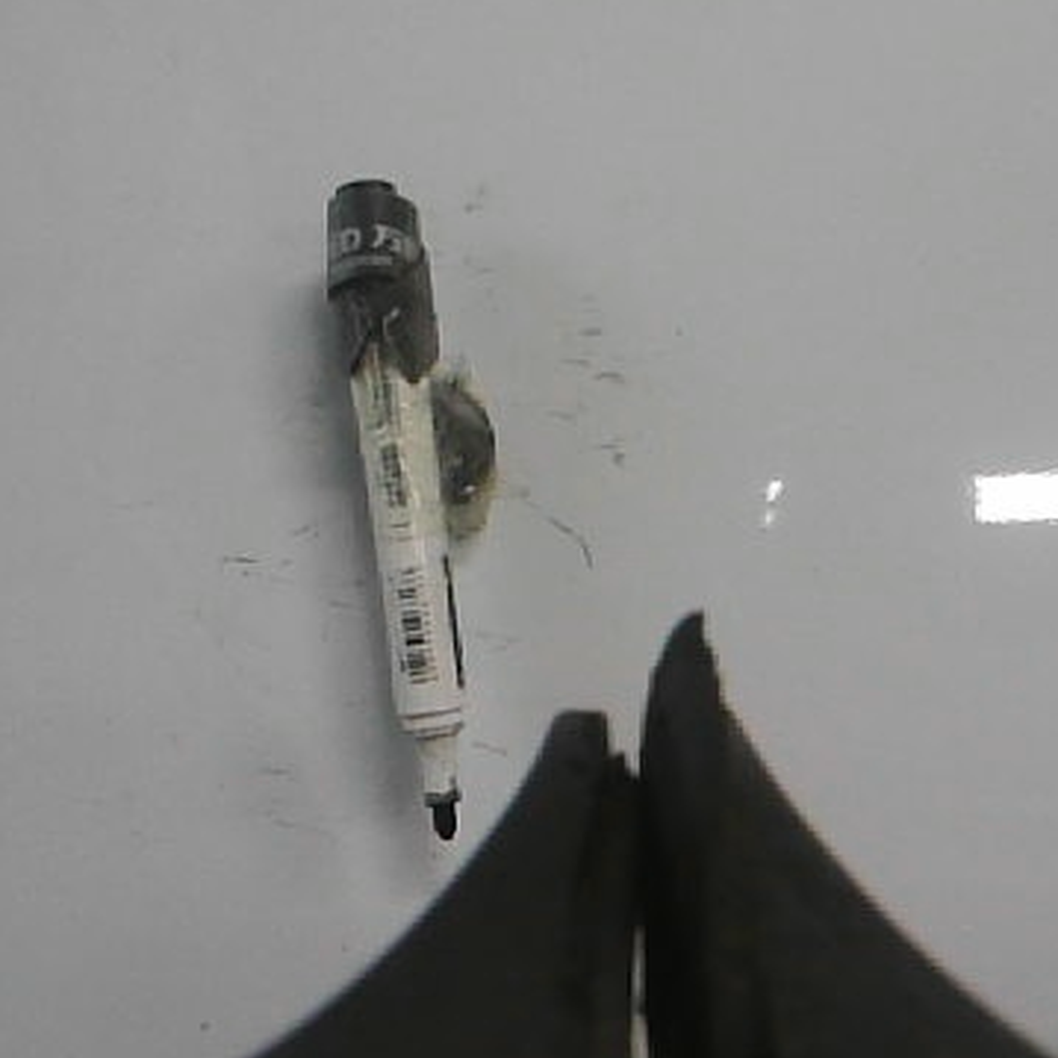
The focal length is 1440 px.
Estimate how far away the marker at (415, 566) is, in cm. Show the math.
True size ≈ 13.3 cm
Endpoints: (365, 180), (451, 835)
Apparent size = √((451 - 365)² + (835 - 180)²) = 661 px
Depth = focal length · true size / apparent size = 1440 · 13.3 / 661 = 29.0 cm
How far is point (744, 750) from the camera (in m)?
0.111
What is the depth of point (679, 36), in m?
0.344
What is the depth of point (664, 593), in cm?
32.7
